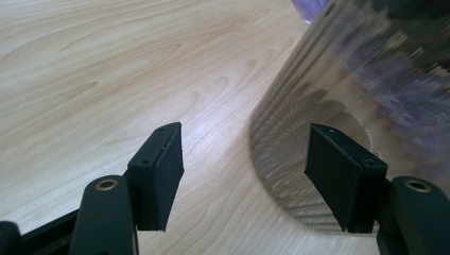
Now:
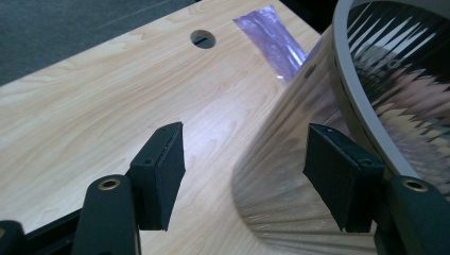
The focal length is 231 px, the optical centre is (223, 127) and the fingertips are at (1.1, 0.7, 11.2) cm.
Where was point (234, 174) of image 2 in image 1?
[251, 125]
